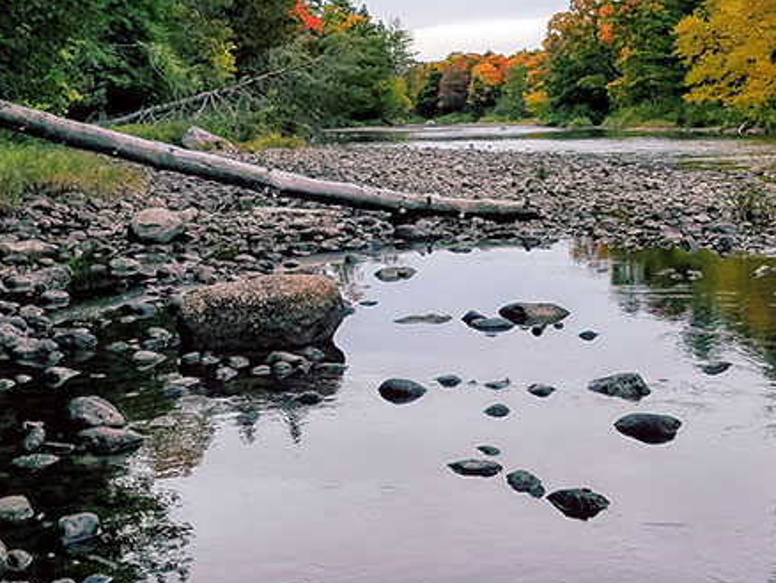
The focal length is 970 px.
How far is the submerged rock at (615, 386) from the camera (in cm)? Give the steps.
Opposite edges: (588, 386), (649, 386)
True size ~ 35.9 cm
Size in pixels = 649 - 588 = 61 px
Depth = focal length * true size / size in pixels = 970 * 35.9 / 61 = 570.9 cm
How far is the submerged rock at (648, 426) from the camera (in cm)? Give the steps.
Opposite edges: (613, 423), (678, 432)
True size ~ 33.5 cm
Size in pixels = sqrt((678 - 613)**2 + (432 - 423)**2) = 66 px
Depth = focal length * true size / size in pixels = 970 * 33.5 / 66 = 492.3 cm
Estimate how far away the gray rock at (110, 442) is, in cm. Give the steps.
Opposite edges: (79, 440), (143, 440)
True size ~ 31.9 cm
Size in pixels = 143 - 79 = 64 px
Depth = focal length * true size / size in pixels = 970 * 31.9 / 64 = 483.5 cm
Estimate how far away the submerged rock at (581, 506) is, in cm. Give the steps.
Opposite edges: (546, 496), (607, 509)
True size ~ 25.9 cm
Size in pixels = sqrt((607 - 546)**2 + (509 - 496)**2) = 62 px
Depth = focal length * true size / size in pixels = 970 * 25.9 / 62 = 405.2 cm
